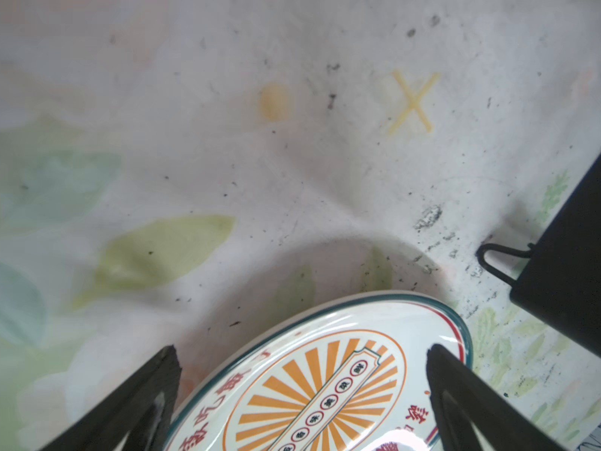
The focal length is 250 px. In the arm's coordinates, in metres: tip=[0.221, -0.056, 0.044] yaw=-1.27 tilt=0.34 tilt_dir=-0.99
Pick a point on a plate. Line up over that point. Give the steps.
Plate: pixel (324, 386)
Spot straight below the gripper: (278, 298)
Gap right in the picture: about 0.026 m
Gap up in the picture: about -0.065 m
Picture right, in the arm's axes = (cos(yaw), sin(yaw)) = (cos(-1.27), sin(-1.27)) = (0.296, -0.955)
Picture up, in the arm's axes = (-sin(yaw), cos(yaw)) = (0.955, 0.296)
Move = gap right * picture right + gap up * picture up = 0.026 * (0.296, -0.955) + (-0.065) * (0.955, 0.296) = (-0.054, -0.044) m
Goal = tip + move = (0.221, -0.056) + (-0.054, -0.044) = (0.167, -0.100) m
Length of the move = sqrt((-0.054)^2 + (-0.044)^2) = 0.070 m
Already lined up (within 0.02 m)? 0.070 >= 0.02, so no
